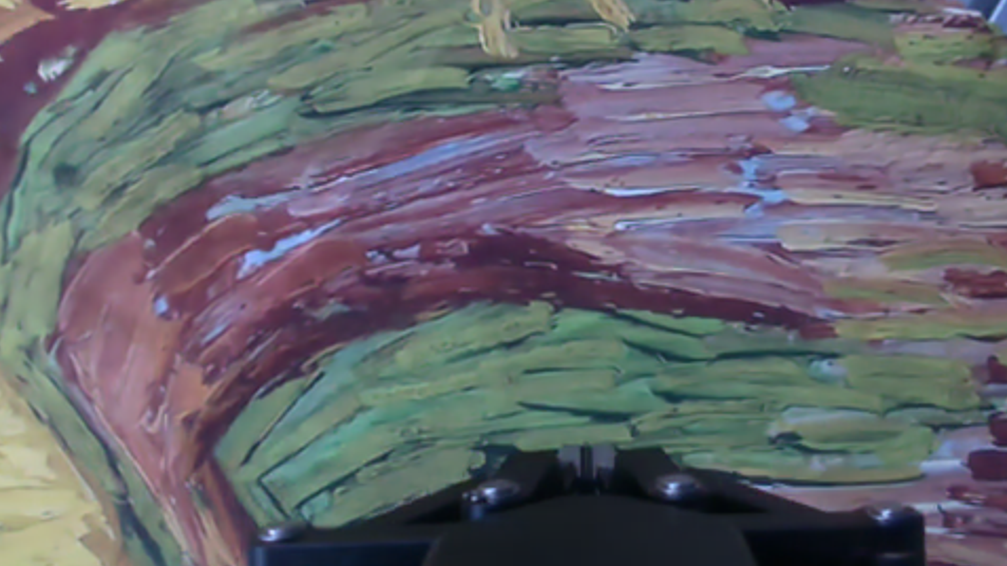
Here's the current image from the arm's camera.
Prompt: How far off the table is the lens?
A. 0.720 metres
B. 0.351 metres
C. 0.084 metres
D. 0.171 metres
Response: B

